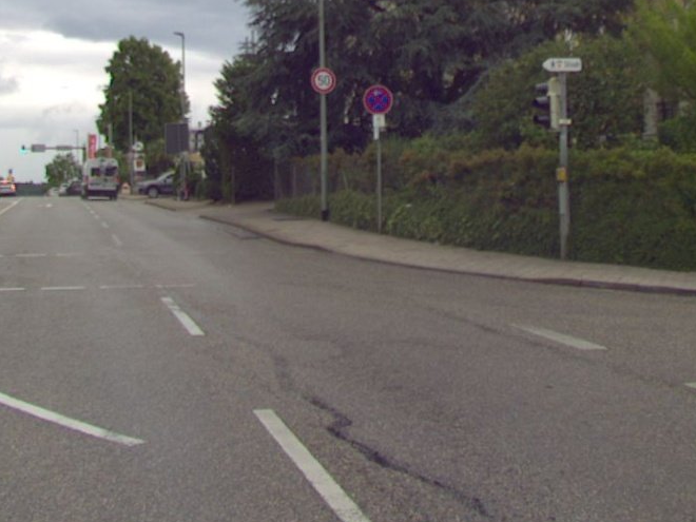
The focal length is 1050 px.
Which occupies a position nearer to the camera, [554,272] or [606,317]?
[606,317]

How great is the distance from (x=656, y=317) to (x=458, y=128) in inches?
708

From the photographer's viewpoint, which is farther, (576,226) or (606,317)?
(576,226)

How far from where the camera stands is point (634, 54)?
1974 centimetres

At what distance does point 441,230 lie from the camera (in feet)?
65.8

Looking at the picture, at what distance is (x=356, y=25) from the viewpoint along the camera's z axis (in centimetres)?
2892

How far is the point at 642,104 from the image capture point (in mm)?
19652

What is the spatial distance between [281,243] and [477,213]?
433 centimetres

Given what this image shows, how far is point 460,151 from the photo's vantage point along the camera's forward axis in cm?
2254

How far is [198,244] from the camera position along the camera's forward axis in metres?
21.0

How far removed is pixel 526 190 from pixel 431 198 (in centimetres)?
294

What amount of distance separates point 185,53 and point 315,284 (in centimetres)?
4422

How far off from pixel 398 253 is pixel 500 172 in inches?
122

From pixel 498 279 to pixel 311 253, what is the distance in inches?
195

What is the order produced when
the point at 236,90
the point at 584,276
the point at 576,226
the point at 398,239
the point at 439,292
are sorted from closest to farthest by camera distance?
1. the point at 439,292
2. the point at 584,276
3. the point at 576,226
4. the point at 398,239
5. the point at 236,90

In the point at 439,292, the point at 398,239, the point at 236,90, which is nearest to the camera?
the point at 439,292

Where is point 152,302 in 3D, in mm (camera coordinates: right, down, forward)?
(-2122, 427, 11488)

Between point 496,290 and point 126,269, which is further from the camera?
point 126,269

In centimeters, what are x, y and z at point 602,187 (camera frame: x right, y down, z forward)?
(406, -117, 1690)

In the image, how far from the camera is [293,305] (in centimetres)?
1151

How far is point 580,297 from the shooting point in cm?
1234

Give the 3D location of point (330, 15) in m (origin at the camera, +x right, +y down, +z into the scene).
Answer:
(-0.46, -6.53, 28.31)

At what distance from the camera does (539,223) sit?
17809 millimetres
